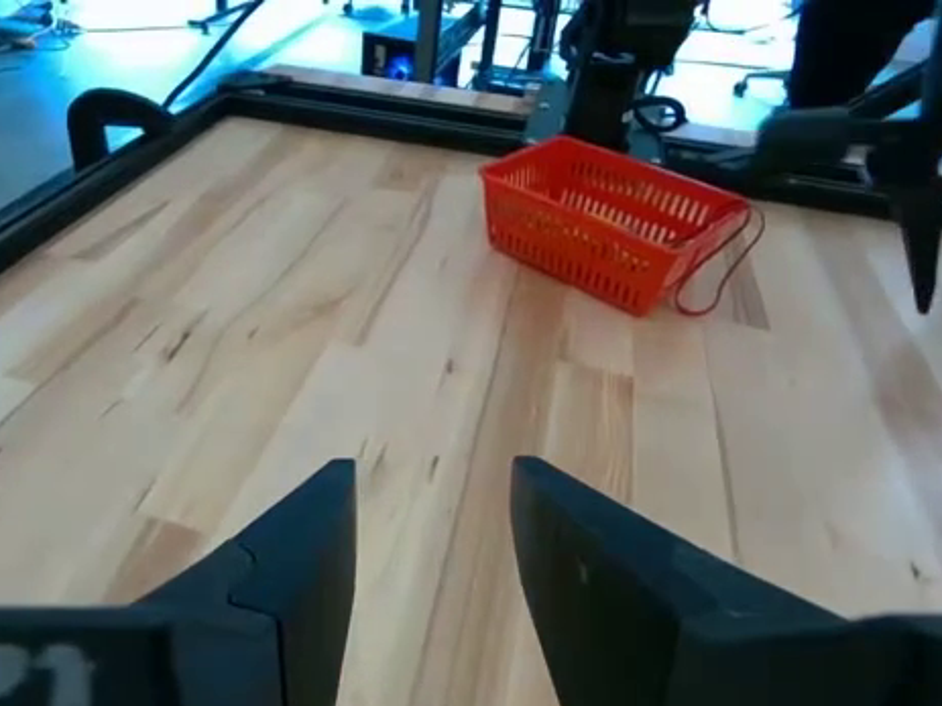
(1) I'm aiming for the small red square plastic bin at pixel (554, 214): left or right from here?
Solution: Right, I think.
